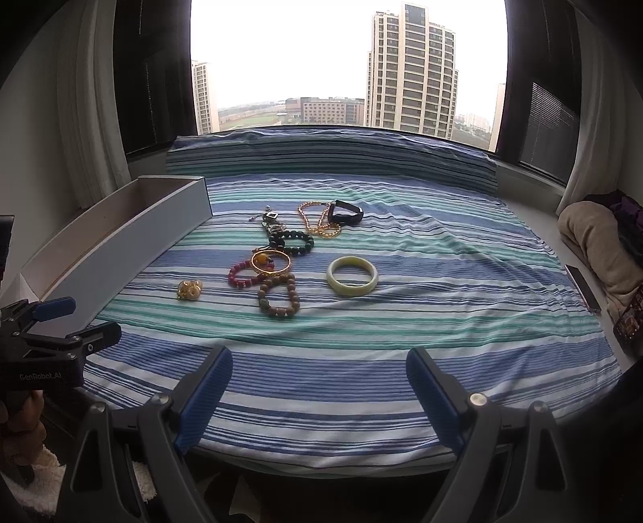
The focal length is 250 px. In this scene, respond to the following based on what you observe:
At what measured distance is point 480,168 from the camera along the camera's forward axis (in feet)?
2.183

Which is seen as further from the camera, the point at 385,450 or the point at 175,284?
the point at 175,284

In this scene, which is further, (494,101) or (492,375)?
(494,101)

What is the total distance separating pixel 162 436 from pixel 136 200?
0.766 metres

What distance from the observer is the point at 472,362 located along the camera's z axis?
256 millimetres

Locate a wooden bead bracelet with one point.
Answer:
[279, 295]

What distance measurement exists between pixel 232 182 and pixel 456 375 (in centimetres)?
74.9

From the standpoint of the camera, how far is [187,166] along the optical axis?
2.415 feet

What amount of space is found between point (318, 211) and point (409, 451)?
47.7cm

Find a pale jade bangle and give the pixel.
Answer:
[353, 276]

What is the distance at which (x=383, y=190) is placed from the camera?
0.625 m

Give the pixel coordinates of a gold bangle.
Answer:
(271, 261)

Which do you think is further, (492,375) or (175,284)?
(175,284)

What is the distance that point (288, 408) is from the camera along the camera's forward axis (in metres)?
0.228

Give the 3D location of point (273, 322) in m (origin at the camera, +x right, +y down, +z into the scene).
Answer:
(-0.057, 0.059, 0.312)

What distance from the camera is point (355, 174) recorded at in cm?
71.9

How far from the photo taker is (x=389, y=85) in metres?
0.693

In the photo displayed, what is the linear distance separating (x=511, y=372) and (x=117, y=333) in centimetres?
43.3

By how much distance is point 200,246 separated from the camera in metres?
0.440

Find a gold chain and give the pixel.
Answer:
(317, 221)

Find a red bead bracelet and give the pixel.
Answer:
(241, 274)

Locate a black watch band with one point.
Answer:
[347, 213]

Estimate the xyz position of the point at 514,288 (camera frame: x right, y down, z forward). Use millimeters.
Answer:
(364, 20, 351)
